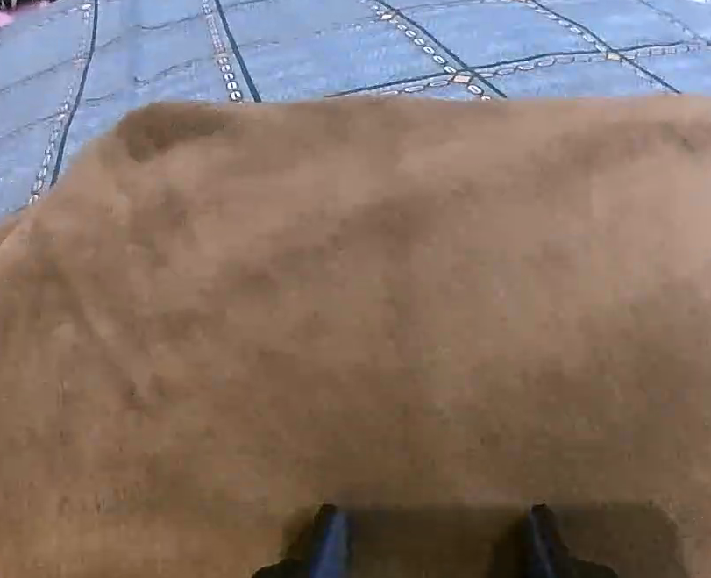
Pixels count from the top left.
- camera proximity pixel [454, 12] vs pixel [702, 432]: Pixel [702, 432]
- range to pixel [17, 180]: 286mm
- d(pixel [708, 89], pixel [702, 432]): 308mm
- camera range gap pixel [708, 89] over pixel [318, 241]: 139mm
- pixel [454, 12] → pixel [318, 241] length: 326mm
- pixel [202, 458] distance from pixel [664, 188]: 168mm
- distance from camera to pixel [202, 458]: 125mm
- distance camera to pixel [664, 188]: 163mm
